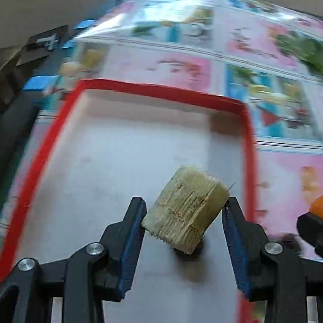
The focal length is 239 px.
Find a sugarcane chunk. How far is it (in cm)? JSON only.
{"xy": [187, 213], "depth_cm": 11.0}
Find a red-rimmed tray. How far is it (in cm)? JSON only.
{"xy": [161, 95], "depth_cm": 26.0}
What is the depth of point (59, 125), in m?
0.221
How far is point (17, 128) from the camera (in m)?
0.260
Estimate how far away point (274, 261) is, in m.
0.071
